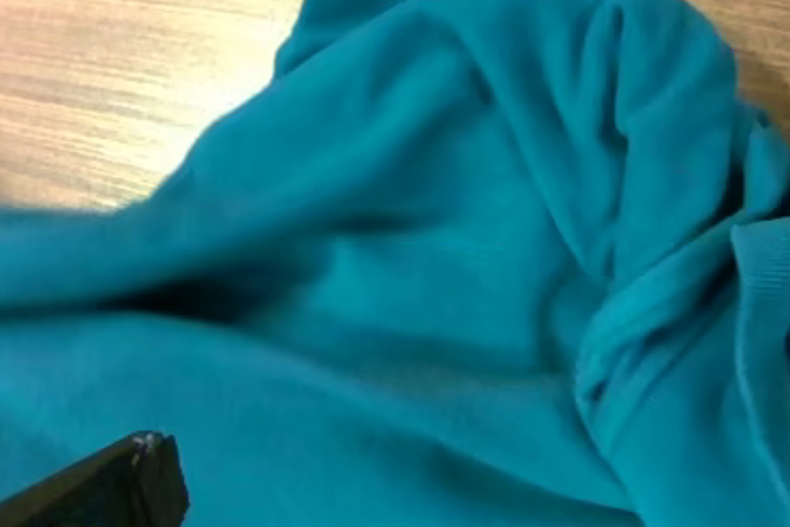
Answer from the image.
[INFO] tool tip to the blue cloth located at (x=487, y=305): 17.2 centimeters
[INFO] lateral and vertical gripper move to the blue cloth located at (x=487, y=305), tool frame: left by 0.6 centimeters and down by 7.1 centimeters
